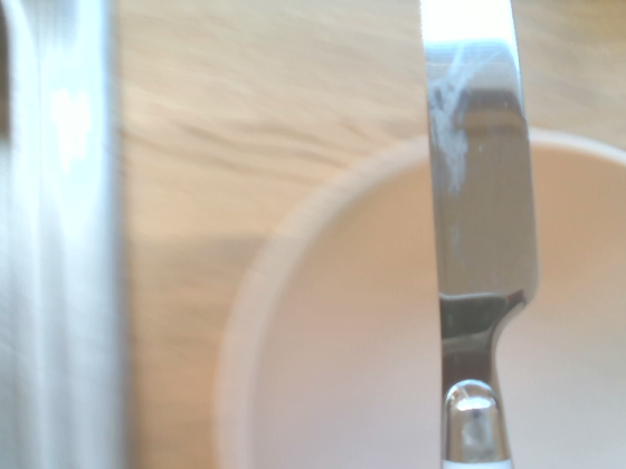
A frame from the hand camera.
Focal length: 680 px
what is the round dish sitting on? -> the round dish is on a wooden surface.
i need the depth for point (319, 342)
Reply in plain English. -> The depth is 255 millimeters.
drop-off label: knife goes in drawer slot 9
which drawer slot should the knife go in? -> slot 9
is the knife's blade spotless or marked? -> marked with whitish streaks
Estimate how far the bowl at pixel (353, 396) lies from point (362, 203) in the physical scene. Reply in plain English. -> Straight line: 79 millimeters.
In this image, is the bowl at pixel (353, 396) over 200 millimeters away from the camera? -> yes
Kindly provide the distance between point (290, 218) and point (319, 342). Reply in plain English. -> Straight line: 65 millimeters.
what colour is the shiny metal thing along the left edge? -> it's silver.
